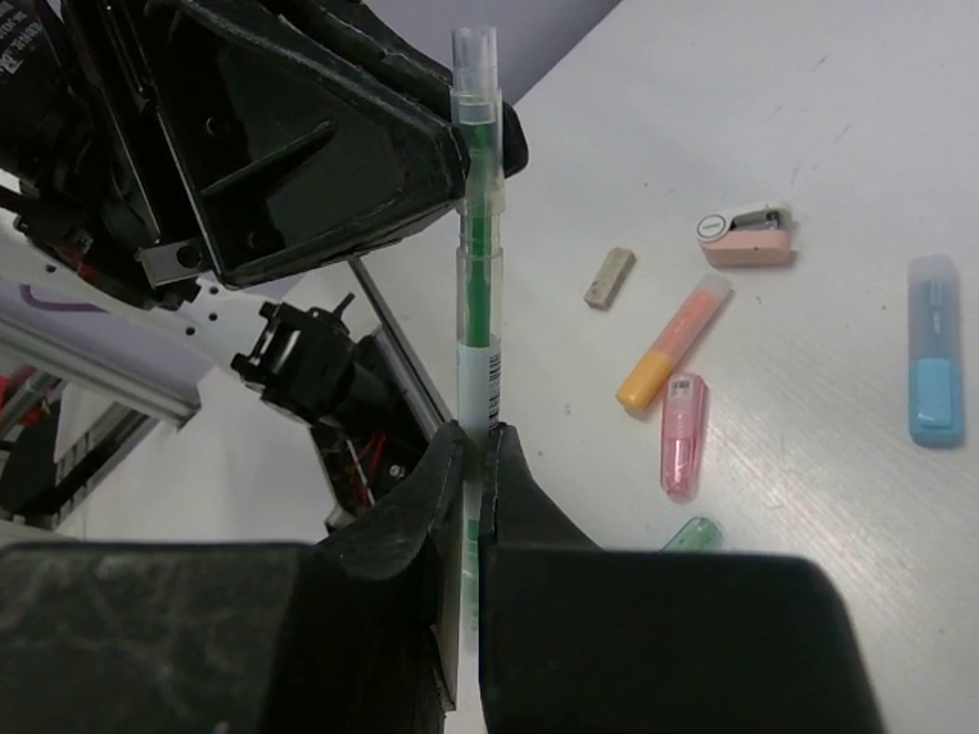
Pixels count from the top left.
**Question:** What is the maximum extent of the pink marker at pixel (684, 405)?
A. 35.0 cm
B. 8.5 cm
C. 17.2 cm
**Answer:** B.

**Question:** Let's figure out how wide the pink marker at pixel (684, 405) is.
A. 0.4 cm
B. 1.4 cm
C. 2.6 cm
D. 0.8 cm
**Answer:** C.

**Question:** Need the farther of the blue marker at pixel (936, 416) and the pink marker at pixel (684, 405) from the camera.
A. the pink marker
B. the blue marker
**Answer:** A.

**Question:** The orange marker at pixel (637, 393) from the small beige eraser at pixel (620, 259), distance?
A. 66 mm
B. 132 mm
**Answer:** B.

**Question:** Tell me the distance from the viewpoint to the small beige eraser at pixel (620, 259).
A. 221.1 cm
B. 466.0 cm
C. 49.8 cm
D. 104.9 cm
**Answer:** C.

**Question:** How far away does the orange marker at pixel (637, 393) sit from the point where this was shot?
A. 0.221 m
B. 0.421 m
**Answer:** B.

